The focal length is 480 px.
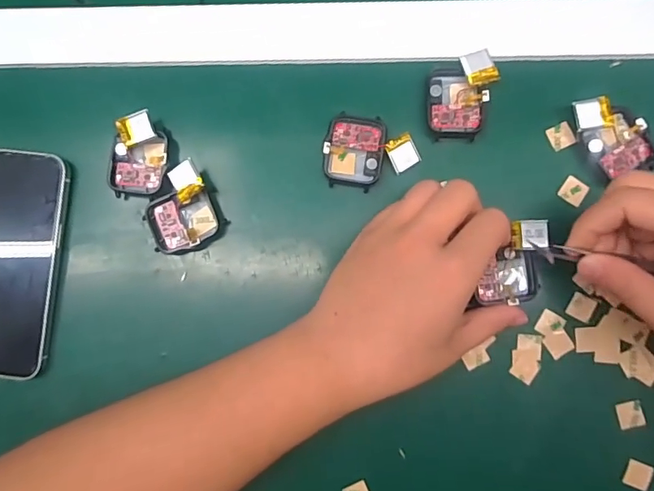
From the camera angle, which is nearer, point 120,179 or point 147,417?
point 147,417

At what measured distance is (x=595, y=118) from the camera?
29.5 centimetres

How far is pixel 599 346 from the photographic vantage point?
0.303 metres

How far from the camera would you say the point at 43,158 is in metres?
0.309

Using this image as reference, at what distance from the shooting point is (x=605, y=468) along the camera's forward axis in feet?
0.982

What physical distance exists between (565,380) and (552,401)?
1.6cm

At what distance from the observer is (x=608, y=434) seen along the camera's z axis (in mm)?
300

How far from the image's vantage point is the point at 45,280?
30.8 cm

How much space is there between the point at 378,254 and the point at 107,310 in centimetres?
18.4

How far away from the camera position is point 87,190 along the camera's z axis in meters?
0.317

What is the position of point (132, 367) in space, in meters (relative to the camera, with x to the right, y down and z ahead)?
(-0.128, 0.080, 0.316)

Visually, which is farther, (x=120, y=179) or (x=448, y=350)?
(x=120, y=179)

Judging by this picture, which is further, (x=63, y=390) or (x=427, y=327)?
(x=63, y=390)

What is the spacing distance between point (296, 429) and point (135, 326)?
0.130m

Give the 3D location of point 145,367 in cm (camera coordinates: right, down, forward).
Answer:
(-12.0, 8.1, 31.5)

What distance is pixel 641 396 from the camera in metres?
0.301

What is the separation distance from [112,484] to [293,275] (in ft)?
0.494

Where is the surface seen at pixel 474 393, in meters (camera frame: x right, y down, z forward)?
(0.095, 0.094, 0.306)

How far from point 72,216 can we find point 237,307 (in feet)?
0.411

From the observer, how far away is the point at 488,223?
0.262 m

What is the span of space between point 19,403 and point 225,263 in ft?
0.544
